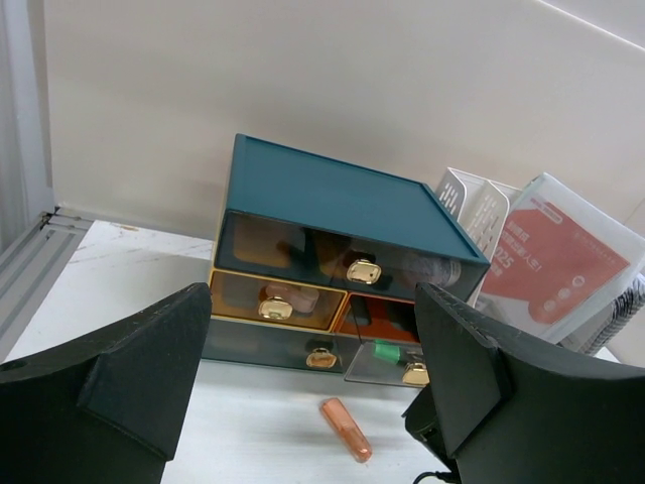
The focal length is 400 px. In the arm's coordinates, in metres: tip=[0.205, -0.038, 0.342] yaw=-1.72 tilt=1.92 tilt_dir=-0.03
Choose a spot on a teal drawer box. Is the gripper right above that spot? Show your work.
Teal drawer box: at (309, 219)
Spot straight below the gripper: below the picture
Gap right in the picture ~ 0.021 m
Gap up in the picture ~ 0.270 m
Picture right, in the arm's axes = (cos(yaw), sin(yaw)) = (cos(-1.72), sin(-1.72)) = (-0.149, -0.989)
Picture up, in the arm's axes = (-sin(yaw), cos(yaw)) = (0.989, -0.149)
Move = gap right * picture right + gap up * picture up = 0.021 * (-0.149, -0.989) + 0.270 * (0.989, -0.149) = (0.264, -0.061) m
New position = tip + move = (0.205, -0.038) + (0.264, -0.061) = (0.469, -0.099) m
Distance to move = sqrt(0.264**2 + (-0.061)**2) = 0.271 m
Lined up (within 0.02 m)? 0.271 >= 0.02, so no
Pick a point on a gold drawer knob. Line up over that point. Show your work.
Gold drawer knob: at (274, 308)
Spot straight below the gripper: below the picture
Gap right in the picture ~ 0.012 m
Gap up in the picture ~ 0.244 m
Picture right, in the arm's axes = (cos(yaw), sin(yaw)) = (cos(-1.72), sin(-1.72)) = (-0.149, -0.989)
Picture up, in the arm's axes = (-sin(yaw), cos(yaw)) = (0.989, -0.149)
Move = gap right * picture right + gap up * picture up = 0.012 * (-0.149, -0.989) + 0.244 * (0.989, -0.149) = (0.240, -0.048) m
New position = tip + move = (0.205, -0.038) + (0.240, -0.048) = (0.445, -0.086) m
Distance to move = sqrt(0.240**2 + (-0.048)**2) = 0.245 m
Already lined up (within 0.02 m)? 0.245 >= 0.02, so no
